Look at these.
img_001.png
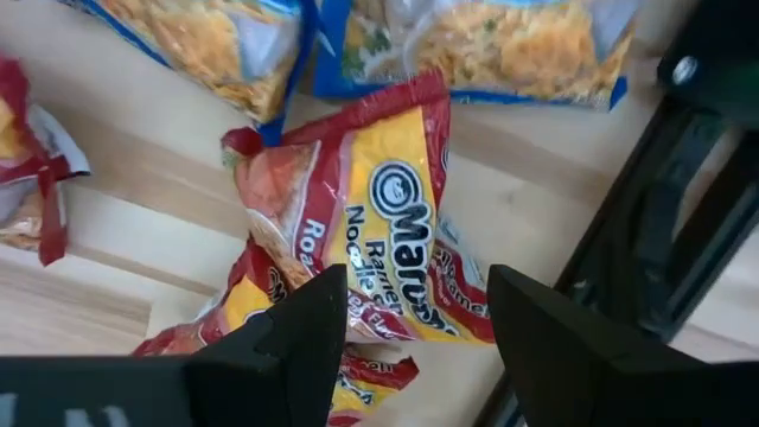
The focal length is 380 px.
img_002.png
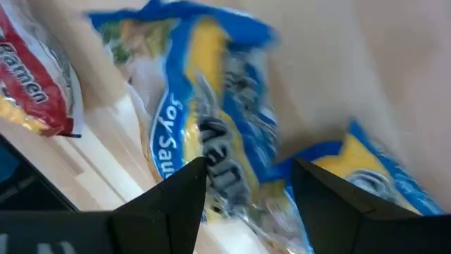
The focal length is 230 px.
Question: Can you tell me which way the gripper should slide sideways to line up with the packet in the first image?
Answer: right

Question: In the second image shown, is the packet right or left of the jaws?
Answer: left

